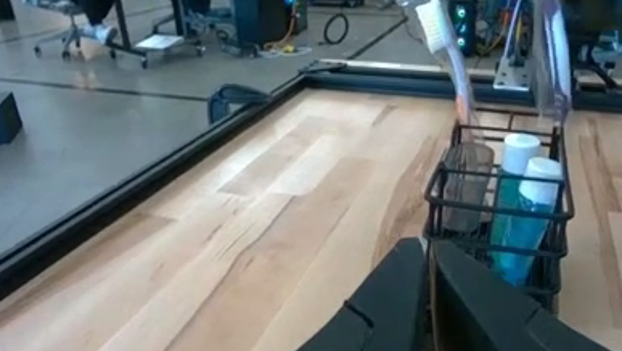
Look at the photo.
From the camera's point of view, which is nearer: the spot at pixel [323, 129] or the spot at pixel [106, 155]? The spot at pixel [323, 129].
From the camera's point of view, which is nearer: the spot at pixel [124, 123] or the spot at pixel [97, 232]? The spot at pixel [97, 232].
From the camera's point of view, which is nearer: the spot at pixel [108, 68] or the spot at pixel [412, 173]? The spot at pixel [412, 173].
